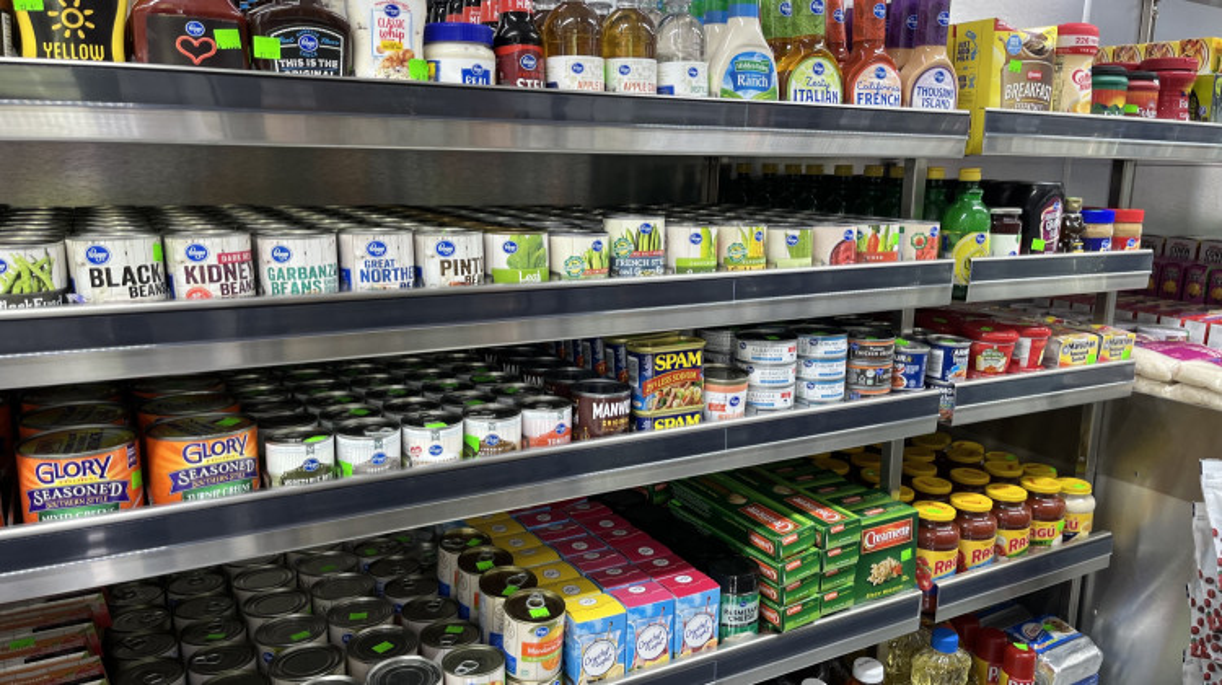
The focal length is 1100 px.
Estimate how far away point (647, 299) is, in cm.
179.1
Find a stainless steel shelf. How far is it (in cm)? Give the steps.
Pixel: (1040, 392)
Edge pixels: (955, 405), (1134, 375)
Span in the image = sqrt((1134 - 955)^2 + (405 - 375)^2) = 181 px
Physical span ≈ 38.9 cm
Depth = focal length * physical span / span in the image = 1100 * 38.9 / 181 = 236.4 cm
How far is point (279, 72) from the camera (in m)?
1.50
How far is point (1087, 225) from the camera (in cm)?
243.7
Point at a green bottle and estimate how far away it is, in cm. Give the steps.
Pixel: (967, 227)
Edge pixels: (960, 287), (971, 168)
Span in the image = sqrt((971 - 960)^2 + (287 - 168)^2) = 120 px
Physical span ≈ 24.4 cm
Depth = focal length * physical span / span in the image = 1100 * 24.4 / 120 = 223.7 cm
